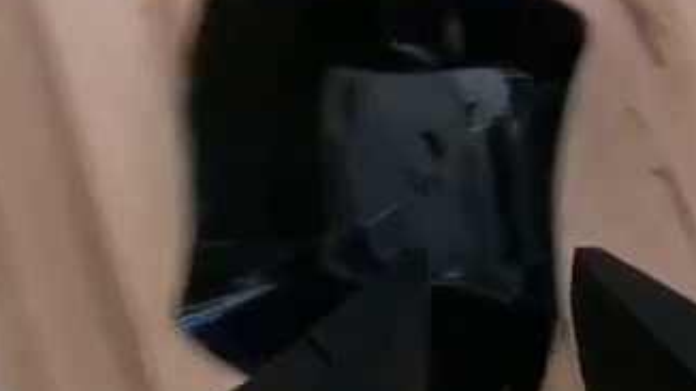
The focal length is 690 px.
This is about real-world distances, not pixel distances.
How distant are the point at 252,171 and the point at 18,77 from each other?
132 mm

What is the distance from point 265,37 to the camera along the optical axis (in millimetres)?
143

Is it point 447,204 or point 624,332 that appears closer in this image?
point 624,332

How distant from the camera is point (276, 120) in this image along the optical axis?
0.145 m

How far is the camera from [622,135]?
0.142 metres

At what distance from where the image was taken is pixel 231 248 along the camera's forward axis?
0.511 feet

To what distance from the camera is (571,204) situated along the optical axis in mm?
150

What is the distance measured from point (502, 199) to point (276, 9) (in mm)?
60

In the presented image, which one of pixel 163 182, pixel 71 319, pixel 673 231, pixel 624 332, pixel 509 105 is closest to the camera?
pixel 624 332

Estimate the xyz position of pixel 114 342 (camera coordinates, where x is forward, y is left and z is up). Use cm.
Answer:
(23.3, 7.2, -4.6)

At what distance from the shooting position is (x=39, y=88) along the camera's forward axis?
0.238 meters

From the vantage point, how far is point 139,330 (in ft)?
0.742

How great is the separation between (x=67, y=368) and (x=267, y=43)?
0.156 m

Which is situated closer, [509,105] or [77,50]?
[509,105]

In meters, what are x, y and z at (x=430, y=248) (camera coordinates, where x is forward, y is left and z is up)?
(0.128, -0.016, -0.010)

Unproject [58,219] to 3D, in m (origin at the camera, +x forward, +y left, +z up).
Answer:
(0.240, 0.093, -0.007)

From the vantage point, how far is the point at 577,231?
150 millimetres

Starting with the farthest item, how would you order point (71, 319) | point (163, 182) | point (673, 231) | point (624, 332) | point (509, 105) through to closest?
1. point (71, 319)
2. point (163, 182)
3. point (673, 231)
4. point (509, 105)
5. point (624, 332)

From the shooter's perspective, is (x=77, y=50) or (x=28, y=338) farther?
(x=28, y=338)

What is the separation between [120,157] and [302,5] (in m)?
0.106

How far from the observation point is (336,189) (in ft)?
0.461

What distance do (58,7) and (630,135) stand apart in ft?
0.592

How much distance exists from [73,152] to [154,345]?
6.6cm
